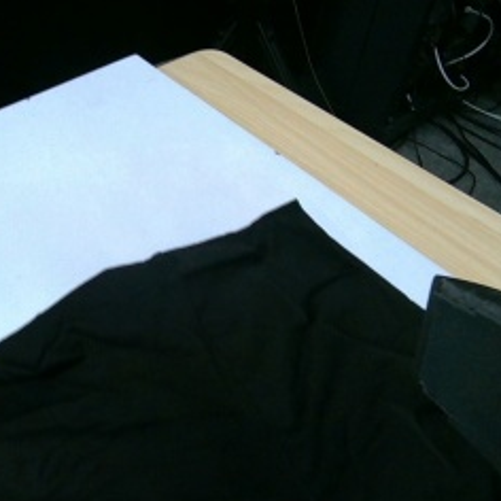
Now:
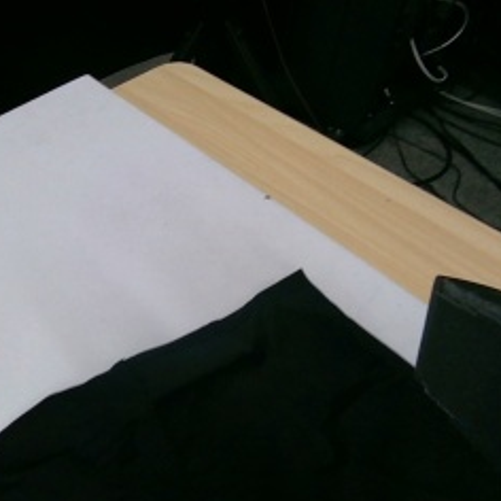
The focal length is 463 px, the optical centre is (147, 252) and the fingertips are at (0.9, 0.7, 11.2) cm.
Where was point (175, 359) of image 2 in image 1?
[198, 251]
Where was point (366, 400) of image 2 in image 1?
[335, 287]
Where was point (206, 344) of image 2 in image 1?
[221, 245]
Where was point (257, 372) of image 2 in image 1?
[257, 266]
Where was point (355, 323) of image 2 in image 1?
[333, 239]
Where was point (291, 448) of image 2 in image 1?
[277, 314]
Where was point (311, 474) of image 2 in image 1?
[288, 329]
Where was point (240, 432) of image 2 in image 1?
[241, 301]
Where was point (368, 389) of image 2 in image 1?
[337, 281]
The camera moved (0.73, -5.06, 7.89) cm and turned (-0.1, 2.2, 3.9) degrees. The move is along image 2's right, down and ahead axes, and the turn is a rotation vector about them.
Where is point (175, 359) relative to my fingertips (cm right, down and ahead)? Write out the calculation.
In image 1: (198, 251)
Lens distortion: small
Corrected for the turn = (198, 251) rotated by (0.1, -2.2, -3.9) degrees = (180, 247)
Parallax in y = 247 − 359 = -112 px
Pixels from centre = 247 − 252 = -5 px
Depth = (focal length × move down − pixels from centre × move ahead) / parallax = (463 × (-5.06) − (-5) × 7.89) / (-112) = (-2342.78 − (-39.45)) / (-112) = -2303.33 / (-112) = 20.6 cm
Right of the camera = (x − centre x) × depth / focal length = (175 − 147) × 20.6 / 463 = 1.2 cm
Down from the camera = (y − centre y) × depth / focal length = (359 − 252) × 20.6 / 463 = 4.8 cm
From the fingertips = (right, down, depth) − fingertips = (1.2, 4.8, 20.6) − (0.9, 0.7, 11.2) = (0.3, 4.1, 9.4) cm
If I closed now, would that point be between the fingertips? no
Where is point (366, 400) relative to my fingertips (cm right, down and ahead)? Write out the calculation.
In image 1: (335, 287)
Lens distortion: small
Corrected for the turn = (335, 287) rotated by (0.1, -2.2, -3.9) degrees = (316, 274)
Parallax in y = 274 − 400 = -126 px
Pixels from centre = 274 − 252 = 22 px
Depth = (focal length × move down − pixels from centre × move ahead) / parallax = (463 × (-5.06) − 22 × 7.89) / (-126) = (-2342.78 − 173.58) / (-126) = -2516.36 / (-126) = 20.0 cm
Right of the camera = (x − centre x) × depth / focal length = (366 − 147) × 20.0 / 463 = 9.5 cm
Down from the camera = (y − centre y) × depth / focal length = (400 − 252) × 20.0 / 463 = 6.4 cm
From the fingertips = (right, down, depth) − fingertips = (9.5, 6.4, 20.0) − (0.9, 0.7, 11.2) = (8.6, 5.7, 8.8) cm
If I closed now, would that point be between the fingertips? no
